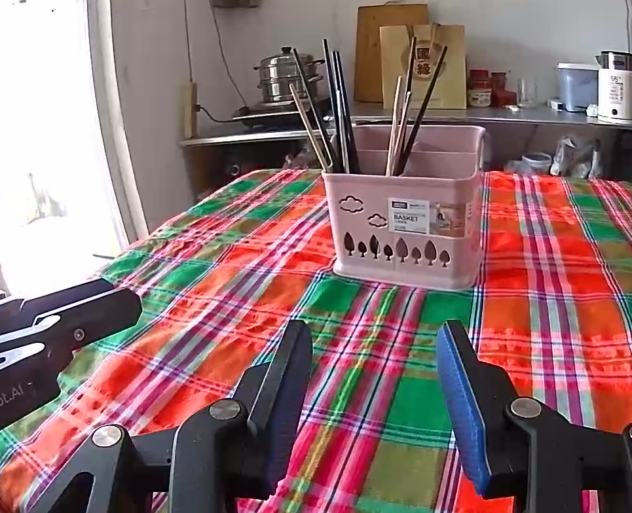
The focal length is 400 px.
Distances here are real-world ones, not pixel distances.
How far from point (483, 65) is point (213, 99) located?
1186mm

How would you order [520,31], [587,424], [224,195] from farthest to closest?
[520,31], [224,195], [587,424]

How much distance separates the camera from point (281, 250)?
0.479 m

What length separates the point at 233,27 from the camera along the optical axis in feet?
5.558

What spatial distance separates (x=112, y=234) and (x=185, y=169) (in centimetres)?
42.0

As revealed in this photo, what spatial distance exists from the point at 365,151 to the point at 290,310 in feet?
0.569

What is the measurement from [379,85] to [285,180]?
1054 millimetres

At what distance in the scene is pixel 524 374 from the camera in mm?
250

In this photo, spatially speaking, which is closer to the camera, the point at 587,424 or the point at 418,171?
the point at 587,424

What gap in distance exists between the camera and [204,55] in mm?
1564

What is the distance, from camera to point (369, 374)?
284mm

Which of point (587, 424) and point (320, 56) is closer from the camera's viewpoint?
point (587, 424)

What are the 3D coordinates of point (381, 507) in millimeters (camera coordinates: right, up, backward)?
(31, -138, -188)

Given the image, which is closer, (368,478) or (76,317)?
(76,317)

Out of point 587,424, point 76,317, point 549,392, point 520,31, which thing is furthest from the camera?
point 520,31

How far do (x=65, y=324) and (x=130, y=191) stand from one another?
57.96 inches

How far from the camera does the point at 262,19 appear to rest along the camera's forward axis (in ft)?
5.490

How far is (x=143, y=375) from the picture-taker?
306mm

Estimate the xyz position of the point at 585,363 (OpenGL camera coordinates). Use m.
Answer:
(0.195, -0.084, -0.242)

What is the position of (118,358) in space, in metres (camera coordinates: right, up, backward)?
(-0.181, -0.093, -0.328)

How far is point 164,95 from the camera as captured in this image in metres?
1.435

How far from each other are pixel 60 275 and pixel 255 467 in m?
2.517

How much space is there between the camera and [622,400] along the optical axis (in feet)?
0.664
